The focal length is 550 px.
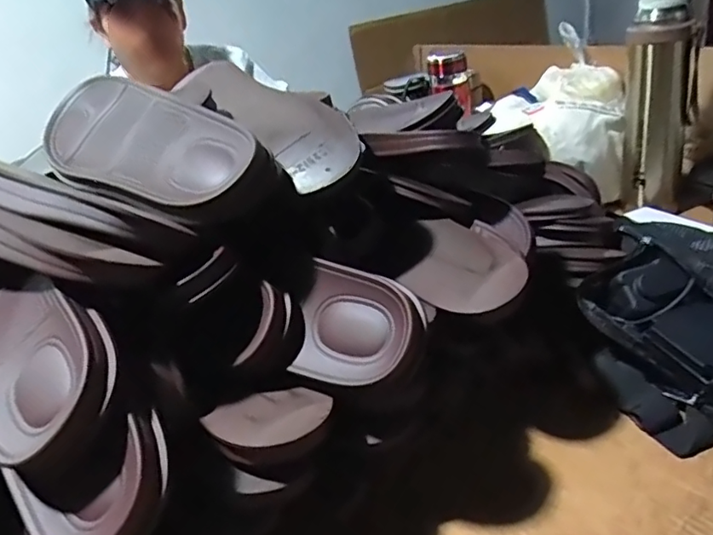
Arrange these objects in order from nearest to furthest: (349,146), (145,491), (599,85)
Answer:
1. (145,491)
2. (349,146)
3. (599,85)

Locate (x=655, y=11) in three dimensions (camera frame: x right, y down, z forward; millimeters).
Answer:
(363, -311, 640)

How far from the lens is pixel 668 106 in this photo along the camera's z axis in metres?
0.70

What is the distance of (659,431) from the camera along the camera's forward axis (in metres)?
0.45

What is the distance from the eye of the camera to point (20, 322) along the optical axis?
34.4 cm

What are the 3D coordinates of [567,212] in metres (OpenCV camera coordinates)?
(0.240, -0.062, 0.605)

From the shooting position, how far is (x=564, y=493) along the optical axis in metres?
0.41

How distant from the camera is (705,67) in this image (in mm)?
735

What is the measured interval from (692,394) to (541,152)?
39.2 cm

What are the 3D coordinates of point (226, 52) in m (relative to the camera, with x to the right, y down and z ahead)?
(-0.301, -0.500, 1.295)

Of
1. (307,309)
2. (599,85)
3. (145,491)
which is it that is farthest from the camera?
(599,85)

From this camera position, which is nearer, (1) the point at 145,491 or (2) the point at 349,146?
(1) the point at 145,491

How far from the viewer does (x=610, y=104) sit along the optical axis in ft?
2.60

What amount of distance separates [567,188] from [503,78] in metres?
0.47

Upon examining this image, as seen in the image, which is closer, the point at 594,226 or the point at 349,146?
the point at 349,146

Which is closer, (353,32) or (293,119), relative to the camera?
(293,119)

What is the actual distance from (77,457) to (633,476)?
1.261 ft

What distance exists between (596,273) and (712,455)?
8.33 inches

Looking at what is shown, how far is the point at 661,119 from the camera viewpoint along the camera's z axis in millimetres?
712

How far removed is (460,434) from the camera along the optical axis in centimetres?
45.3

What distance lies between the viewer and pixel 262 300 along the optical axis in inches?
14.84

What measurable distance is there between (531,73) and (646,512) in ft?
2.76

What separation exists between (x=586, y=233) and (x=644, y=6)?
30.2 centimetres
